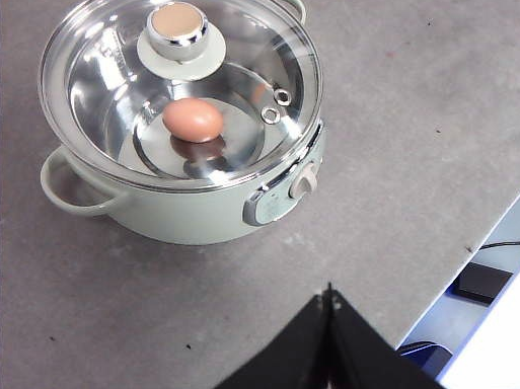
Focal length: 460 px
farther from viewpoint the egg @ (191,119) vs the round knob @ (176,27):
The egg
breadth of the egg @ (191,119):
0.056 m
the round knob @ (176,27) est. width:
0.044 m
